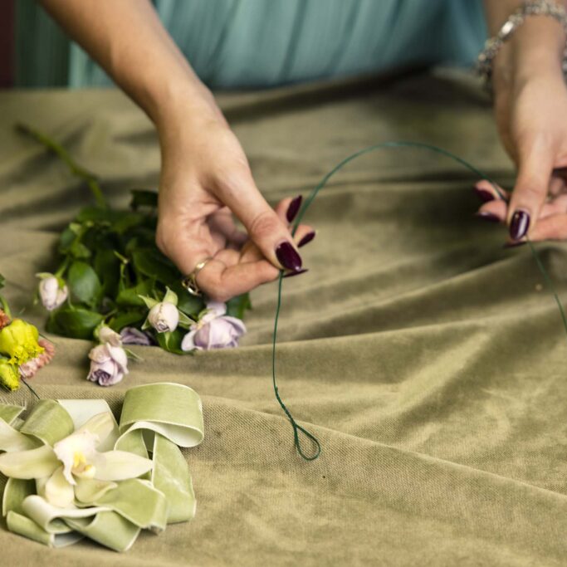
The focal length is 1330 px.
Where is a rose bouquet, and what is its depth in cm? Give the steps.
Pixel: (125, 285)
Edges: (18, 128), (186, 352)
Size in pixels = sqrt((186 - 18)^2 + (352 - 128)^2) = 280 px
Actual size ≈ 21.0 cm
Distance from the camera = focal length * actual size / size in pixels = 1330 * 21.0 / 280 = 99.8 cm
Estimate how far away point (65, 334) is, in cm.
99.1
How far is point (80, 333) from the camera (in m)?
0.981
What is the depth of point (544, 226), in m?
1.076
